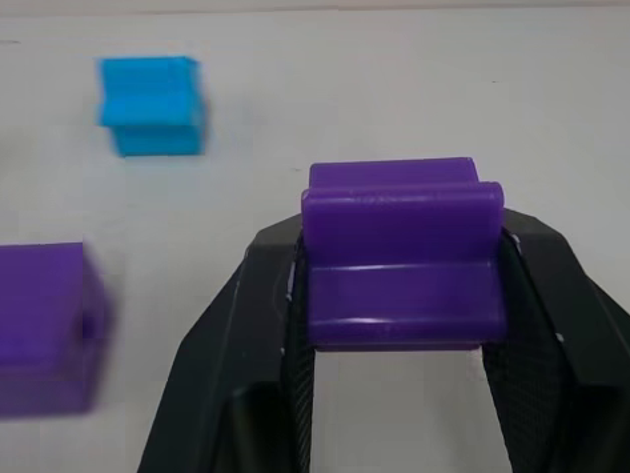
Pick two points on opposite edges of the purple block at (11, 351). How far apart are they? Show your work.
Actual size ≈ 4.0 cm
Endpoints: (7, 247), (15, 416)
Size in pixels = √((15 − 7)² + (416 − 247)²) = 169 px
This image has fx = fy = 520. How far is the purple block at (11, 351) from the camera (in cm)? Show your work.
Distance from the camera = focal length × actual size / size in pixels = 520 × 4.0 / 169 = 12.3 cm
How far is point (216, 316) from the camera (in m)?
0.067
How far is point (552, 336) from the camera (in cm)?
6.2
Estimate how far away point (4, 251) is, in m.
0.126
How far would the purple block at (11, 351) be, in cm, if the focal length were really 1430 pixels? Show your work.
Distance from the camera = focal length × actual size / size in pixels = 1430 × 4.0 / 169 = 33.8 cm
